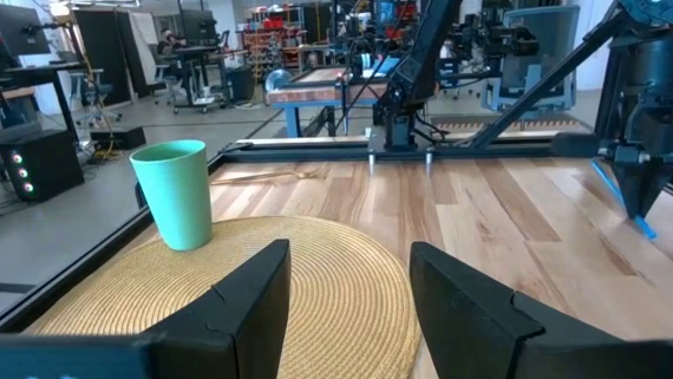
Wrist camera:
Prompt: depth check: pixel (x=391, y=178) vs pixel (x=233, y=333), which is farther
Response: pixel (x=391, y=178)

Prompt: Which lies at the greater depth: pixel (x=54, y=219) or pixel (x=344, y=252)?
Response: pixel (x=54, y=219)

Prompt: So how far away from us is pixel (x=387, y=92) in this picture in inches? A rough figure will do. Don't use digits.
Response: twenty-eight inches

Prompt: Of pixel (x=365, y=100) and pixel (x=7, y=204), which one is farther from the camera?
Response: pixel (x=7, y=204)

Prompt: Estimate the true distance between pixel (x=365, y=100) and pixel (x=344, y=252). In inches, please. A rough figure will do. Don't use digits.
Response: fifty-one inches

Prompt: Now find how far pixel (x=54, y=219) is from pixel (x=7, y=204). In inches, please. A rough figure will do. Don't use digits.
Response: twenty-six inches

